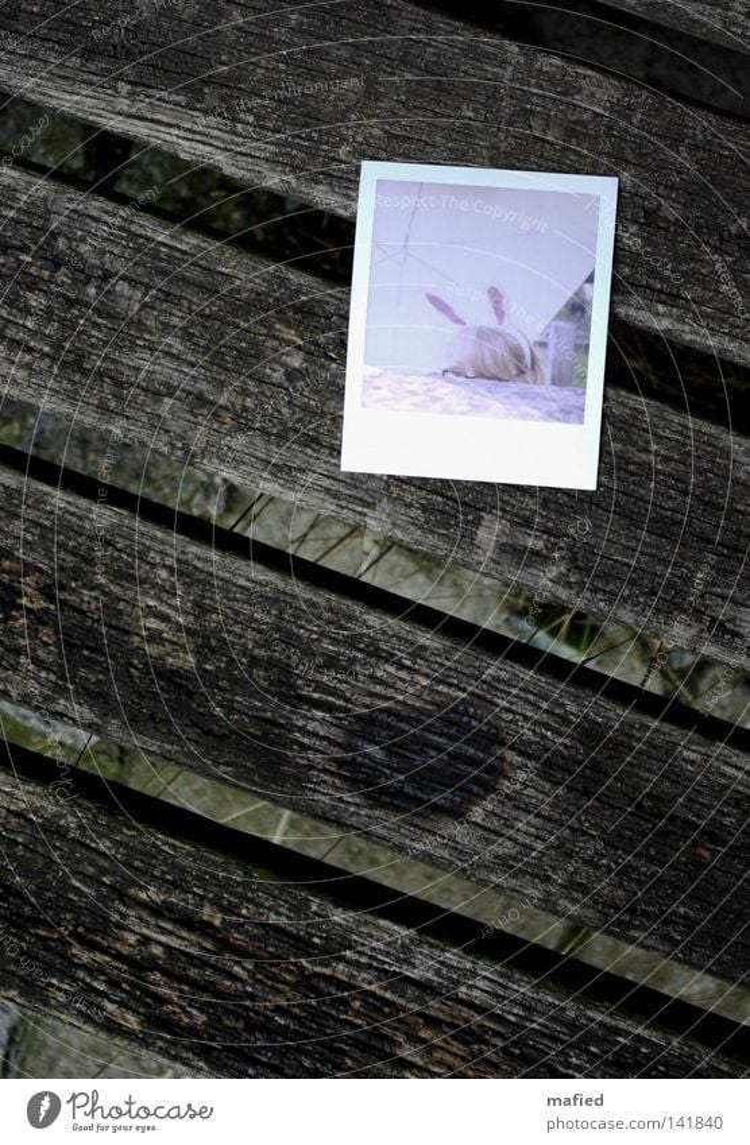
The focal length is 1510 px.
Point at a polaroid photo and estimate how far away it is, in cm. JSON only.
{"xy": [479, 324], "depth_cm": 51.5}
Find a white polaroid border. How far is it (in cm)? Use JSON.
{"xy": [463, 430], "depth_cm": 51.7}
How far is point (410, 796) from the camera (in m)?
0.518
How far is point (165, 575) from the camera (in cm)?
52.2
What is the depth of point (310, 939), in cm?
51.7
